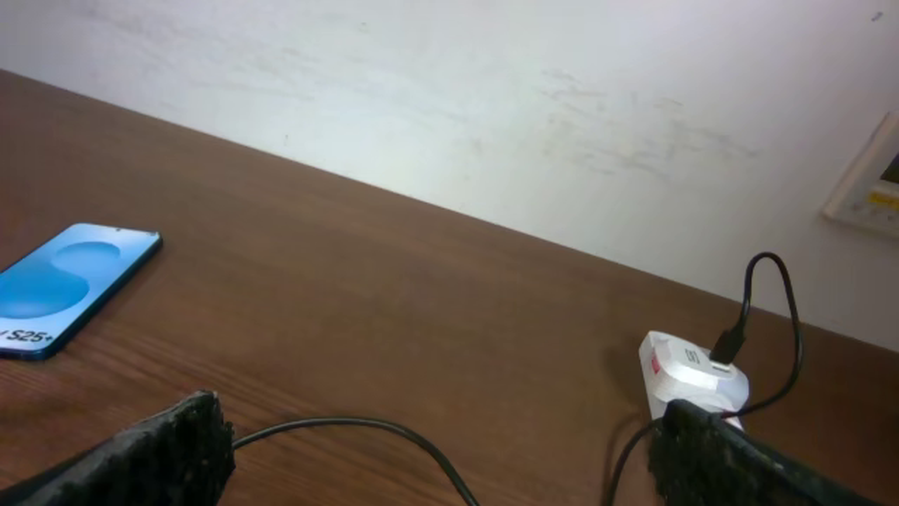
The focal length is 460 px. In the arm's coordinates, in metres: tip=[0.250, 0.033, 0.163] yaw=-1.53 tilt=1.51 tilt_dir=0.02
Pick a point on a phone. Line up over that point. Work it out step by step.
Phone: pixel (61, 283)
Going straight down, the gripper lands: below the image
Error right in the image ≈ -0.254 m
Error up in the image ≈ 0.213 m
Image right, in the arm's axes = (cos(yaw), sin(yaw)) = (cos(-1.53), sin(-1.53)) = (0.041, -0.999)
Image up, in the arm's axes = (-sin(yaw), cos(yaw)) = (0.999, 0.041)
Move = error right × image right + error up × image up = -0.254 × (0.041, -0.999) + 0.213 × (0.999, 0.041) = (0.202, 0.262) m
Goal = tip + move = (0.250, 0.033) + (0.202, 0.262) = (0.452, 0.295) m
Distance to move = √(0.202² + 0.262²) = 0.331 m
Lined up before the move (within 0.02 m)? 0.331 ≥ 0.02, so no
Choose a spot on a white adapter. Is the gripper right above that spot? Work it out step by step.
White adapter: pixel (681, 377)
Going straight down, the gripper lands: below the image
Error right in the image ≈ 0.207 m
Error up in the image ≈ 0.187 m
Image right, in the arm's axes = (cos(yaw), sin(yaw)) = (cos(-1.53), sin(-1.53)) = (0.041, -0.999)
Image up, in the arm's axes = (-sin(yaw), cos(yaw)) = (0.999, 0.041)
Move = error right × image right + error up × image up = 0.207 × (0.041, -0.999) + 0.187 × (0.999, 0.041) = (0.195, -0.199) m
Goal = tip + move = (0.250, 0.033) + (0.195, -0.199) = (0.445, -0.166) m
Distance to move = √(0.195² + (-0.199)²) = 0.279 m
Lined up (within 0.02 m)? 0.279 ≥ 0.02, so no
